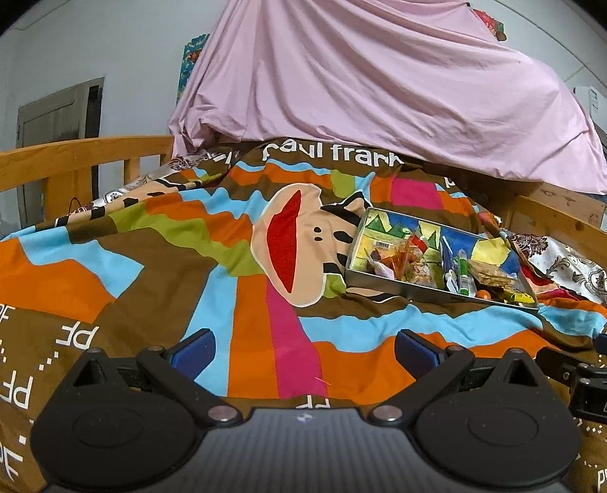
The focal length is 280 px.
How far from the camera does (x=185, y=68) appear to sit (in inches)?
35.40

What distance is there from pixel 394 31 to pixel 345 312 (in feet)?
2.91

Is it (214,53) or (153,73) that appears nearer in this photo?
(214,53)

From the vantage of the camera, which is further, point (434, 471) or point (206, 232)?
point (206, 232)

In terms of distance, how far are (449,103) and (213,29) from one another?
0.84 meters

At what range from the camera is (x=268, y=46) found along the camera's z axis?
0.78m

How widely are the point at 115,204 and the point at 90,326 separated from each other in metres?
0.29

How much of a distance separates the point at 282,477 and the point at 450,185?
848mm

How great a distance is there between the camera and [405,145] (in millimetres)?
727

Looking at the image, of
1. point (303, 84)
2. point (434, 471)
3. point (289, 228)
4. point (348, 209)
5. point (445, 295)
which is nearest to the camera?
point (434, 471)

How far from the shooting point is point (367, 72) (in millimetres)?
715

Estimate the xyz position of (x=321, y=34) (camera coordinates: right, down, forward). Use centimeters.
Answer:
(5.5, -78.7, 72.7)

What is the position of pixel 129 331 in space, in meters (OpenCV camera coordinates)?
(-0.136, 0.052, 0.182)

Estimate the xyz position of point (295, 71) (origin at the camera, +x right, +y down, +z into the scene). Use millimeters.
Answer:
(-33, -640, 780)

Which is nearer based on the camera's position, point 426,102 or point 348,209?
point 348,209

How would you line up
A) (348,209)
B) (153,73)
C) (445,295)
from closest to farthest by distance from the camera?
(445,295), (348,209), (153,73)

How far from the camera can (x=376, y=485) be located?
1.47 inches

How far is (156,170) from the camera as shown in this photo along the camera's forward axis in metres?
0.59

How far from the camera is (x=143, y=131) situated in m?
1.01

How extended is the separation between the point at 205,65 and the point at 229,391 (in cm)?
97.4

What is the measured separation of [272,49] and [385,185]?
25.87 inches

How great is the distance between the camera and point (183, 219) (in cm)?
39.1

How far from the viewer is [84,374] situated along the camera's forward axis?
2.60 inches
